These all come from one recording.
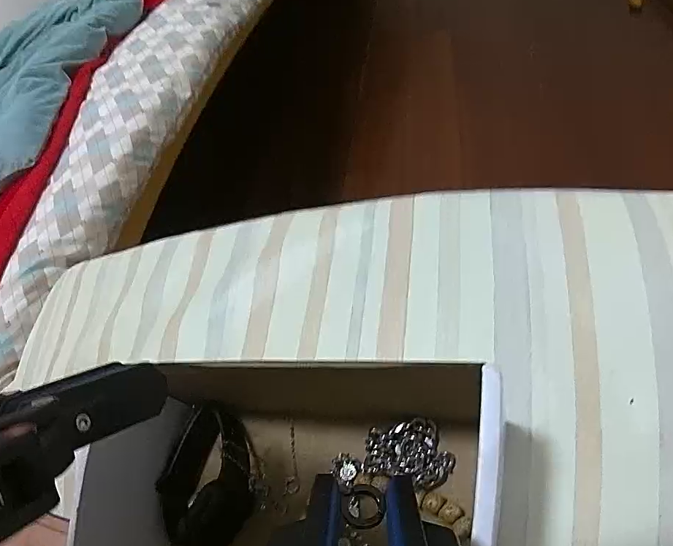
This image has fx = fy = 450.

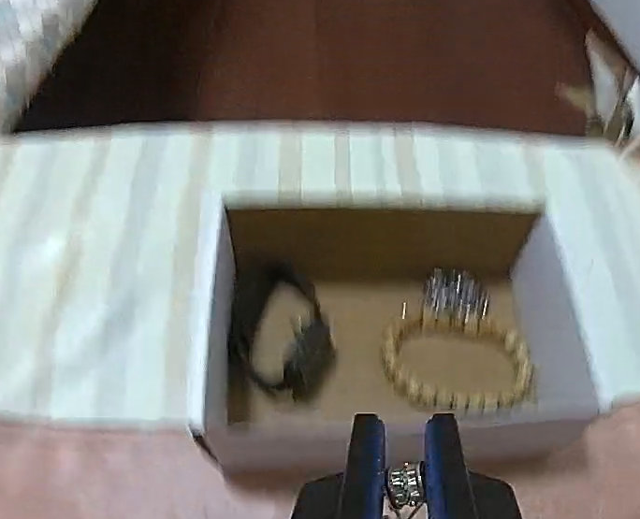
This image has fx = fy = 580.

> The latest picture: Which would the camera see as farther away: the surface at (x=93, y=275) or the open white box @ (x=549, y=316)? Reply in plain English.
It would be the surface at (x=93, y=275).
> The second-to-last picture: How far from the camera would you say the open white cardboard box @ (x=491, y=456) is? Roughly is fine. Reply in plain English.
11 cm.
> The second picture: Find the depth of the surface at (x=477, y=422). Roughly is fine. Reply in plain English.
Around 22 cm.
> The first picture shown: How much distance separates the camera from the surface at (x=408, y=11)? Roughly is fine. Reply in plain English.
133 cm from the camera.
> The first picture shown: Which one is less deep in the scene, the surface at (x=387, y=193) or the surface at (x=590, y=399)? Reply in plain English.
The surface at (x=590, y=399), by the look of it.
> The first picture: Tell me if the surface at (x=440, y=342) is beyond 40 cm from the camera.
no
